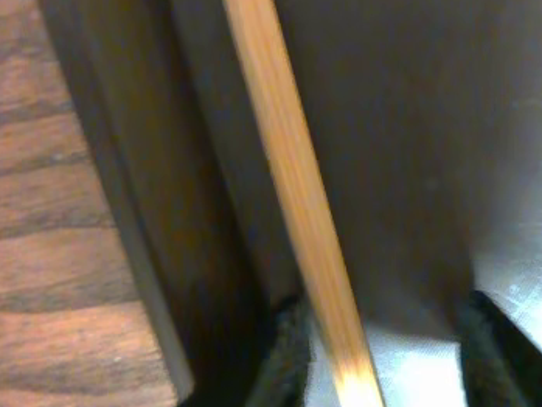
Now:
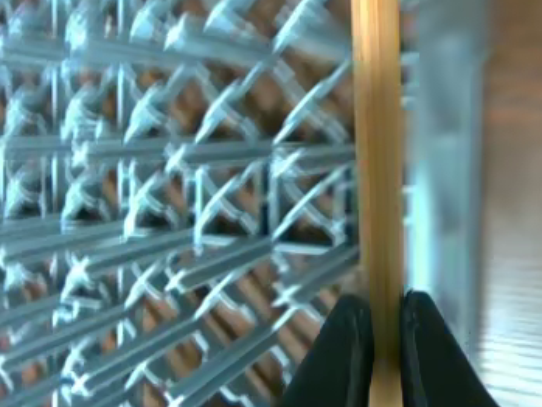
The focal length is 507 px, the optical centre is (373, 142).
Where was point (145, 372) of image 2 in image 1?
out of view
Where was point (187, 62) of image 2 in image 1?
out of view
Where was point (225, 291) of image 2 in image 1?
out of view
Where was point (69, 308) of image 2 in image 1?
out of view
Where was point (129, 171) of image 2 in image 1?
out of view
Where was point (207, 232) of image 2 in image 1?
out of view
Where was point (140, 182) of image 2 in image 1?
out of view
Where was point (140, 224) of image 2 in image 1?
out of view
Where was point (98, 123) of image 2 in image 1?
out of view
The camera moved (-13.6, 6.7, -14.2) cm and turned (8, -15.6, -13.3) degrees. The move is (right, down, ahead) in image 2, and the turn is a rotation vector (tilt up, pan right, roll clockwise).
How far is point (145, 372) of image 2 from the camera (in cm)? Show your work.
Match in image 1: out of view, so can't triangulate
Estimated depth ≈ 30.5 cm
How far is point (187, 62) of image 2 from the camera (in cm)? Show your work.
Match in image 1: out of view, so can't triangulate
Estimated depth ≈ 30.0 cm
